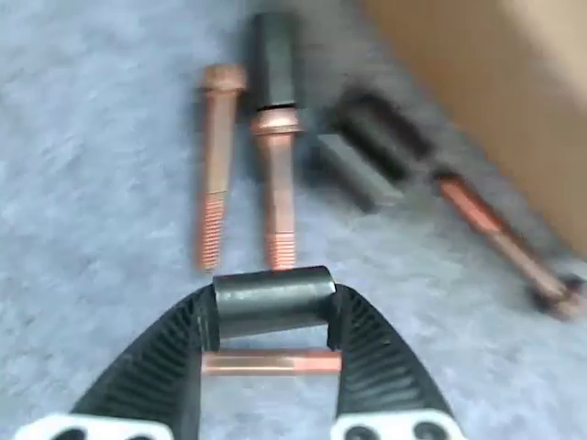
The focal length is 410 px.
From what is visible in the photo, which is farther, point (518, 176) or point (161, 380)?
point (518, 176)

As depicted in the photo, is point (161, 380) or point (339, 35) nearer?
point (161, 380)

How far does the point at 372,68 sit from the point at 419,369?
4.81 inches

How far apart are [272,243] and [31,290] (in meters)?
0.10

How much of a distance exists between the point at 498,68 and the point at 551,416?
0.14m

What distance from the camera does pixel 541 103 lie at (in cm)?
11.7

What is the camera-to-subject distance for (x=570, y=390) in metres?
0.17

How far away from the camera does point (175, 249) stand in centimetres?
16.5

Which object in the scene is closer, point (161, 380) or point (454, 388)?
point (161, 380)

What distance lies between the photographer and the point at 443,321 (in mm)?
172

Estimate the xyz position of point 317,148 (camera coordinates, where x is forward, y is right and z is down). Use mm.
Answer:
(155, 7, -27)

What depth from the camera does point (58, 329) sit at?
6.41 inches

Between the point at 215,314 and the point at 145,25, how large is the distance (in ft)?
0.39

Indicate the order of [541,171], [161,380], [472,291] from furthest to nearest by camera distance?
1. [472,291]
2. [541,171]
3. [161,380]

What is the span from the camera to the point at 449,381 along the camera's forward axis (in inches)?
6.75

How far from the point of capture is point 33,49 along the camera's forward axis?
0.16 meters

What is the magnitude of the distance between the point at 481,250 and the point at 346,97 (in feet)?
0.28

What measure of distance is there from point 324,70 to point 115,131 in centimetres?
8.6

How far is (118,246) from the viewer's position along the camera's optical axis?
6.44 inches

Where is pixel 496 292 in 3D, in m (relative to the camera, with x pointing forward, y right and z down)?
(0.172, 0.081, 0.030)

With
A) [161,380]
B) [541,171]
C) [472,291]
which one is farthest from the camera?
[472,291]

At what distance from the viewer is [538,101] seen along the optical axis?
11.7 cm

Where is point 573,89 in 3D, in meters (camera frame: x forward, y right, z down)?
(0.104, 0.069, -0.033)
